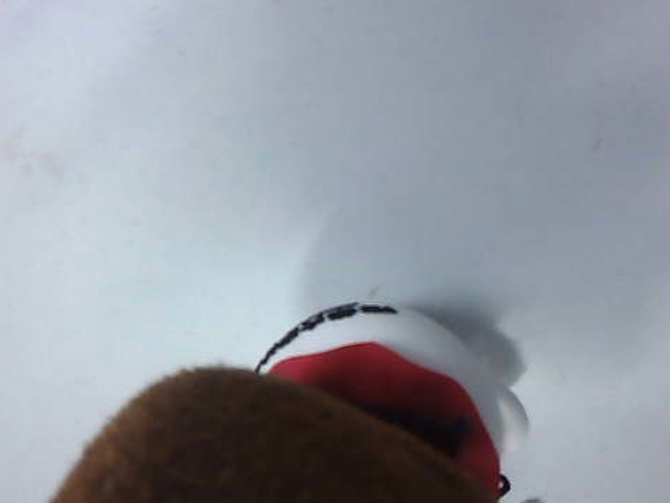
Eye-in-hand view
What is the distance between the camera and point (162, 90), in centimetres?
15.5 centimetres, roughly.
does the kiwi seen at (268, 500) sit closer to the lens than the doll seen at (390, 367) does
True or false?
True
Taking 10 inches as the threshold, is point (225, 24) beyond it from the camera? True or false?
False
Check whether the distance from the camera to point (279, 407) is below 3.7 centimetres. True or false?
False
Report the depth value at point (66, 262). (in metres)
About 0.173 metres from the camera.
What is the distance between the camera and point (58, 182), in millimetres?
The depth is 168 millimetres.
